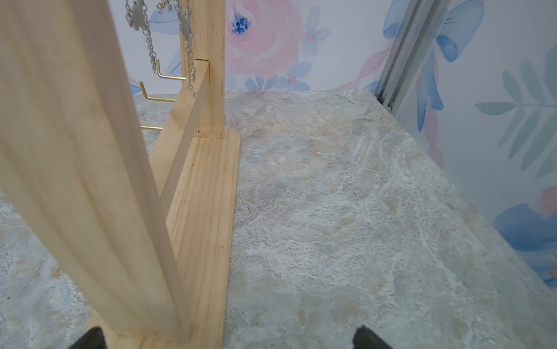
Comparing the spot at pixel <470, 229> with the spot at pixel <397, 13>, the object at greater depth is the spot at pixel <397, 13>.
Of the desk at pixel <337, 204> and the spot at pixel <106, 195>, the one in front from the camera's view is the spot at pixel <106, 195>.
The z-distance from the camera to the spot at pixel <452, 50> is 0.37 m.
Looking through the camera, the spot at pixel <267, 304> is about 0.18 m away.
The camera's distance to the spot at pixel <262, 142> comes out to 0.33 m.
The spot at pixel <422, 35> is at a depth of 0.41 m.
